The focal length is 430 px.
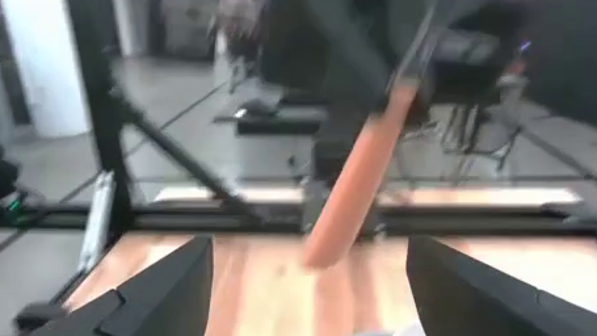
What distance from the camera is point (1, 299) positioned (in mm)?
1805

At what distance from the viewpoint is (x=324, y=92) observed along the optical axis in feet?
0.590

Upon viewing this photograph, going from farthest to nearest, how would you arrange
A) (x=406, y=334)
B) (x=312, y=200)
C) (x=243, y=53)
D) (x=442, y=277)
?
1. (x=312, y=200)
2. (x=406, y=334)
3. (x=243, y=53)
4. (x=442, y=277)

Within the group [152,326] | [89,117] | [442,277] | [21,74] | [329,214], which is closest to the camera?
[152,326]

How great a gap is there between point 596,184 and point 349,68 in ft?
11.245

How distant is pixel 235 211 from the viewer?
668mm

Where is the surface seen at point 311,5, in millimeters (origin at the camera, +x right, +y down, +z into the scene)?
(5, -67, 179)

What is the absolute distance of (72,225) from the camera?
690 millimetres

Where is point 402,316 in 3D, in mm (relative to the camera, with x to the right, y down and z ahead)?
(117, 170, 490)

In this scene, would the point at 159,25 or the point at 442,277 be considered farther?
the point at 159,25

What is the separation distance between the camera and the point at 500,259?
598mm

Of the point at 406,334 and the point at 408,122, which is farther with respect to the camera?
the point at 406,334

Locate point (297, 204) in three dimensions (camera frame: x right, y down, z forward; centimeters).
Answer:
(-0.3, 6.3, 73.9)

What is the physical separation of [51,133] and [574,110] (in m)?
4.850

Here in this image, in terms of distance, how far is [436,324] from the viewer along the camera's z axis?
9.3 cm

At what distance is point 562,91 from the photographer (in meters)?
3.864

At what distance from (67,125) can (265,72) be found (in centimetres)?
458.3

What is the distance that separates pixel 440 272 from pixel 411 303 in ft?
1.497

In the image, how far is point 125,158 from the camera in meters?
0.653

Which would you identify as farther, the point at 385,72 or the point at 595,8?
the point at 595,8

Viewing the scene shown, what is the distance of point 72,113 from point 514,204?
434.2cm

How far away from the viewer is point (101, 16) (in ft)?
1.906

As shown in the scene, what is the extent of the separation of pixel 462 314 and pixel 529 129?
14.846 feet
